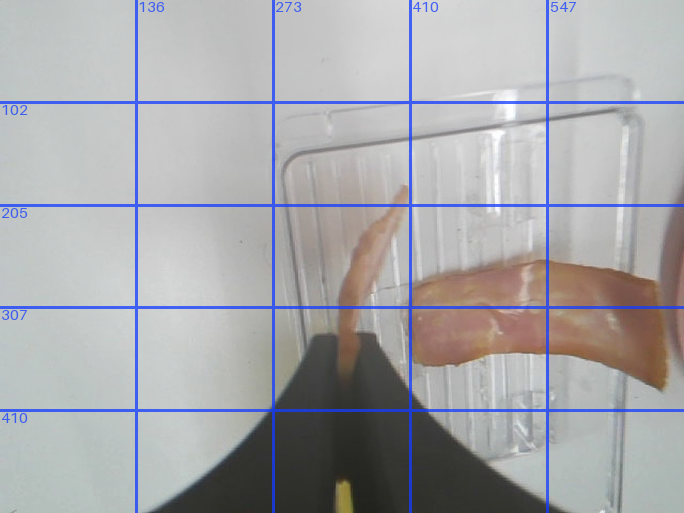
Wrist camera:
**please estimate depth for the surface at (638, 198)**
263 mm

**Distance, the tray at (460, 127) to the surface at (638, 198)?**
102 mm

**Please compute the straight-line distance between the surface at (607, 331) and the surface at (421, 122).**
118 mm

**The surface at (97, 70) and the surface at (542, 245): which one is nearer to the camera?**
The surface at (97, 70)

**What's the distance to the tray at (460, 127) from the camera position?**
236 mm

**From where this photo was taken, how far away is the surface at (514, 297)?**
251 mm

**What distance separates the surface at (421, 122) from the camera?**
232 mm

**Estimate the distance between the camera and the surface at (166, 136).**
213 mm

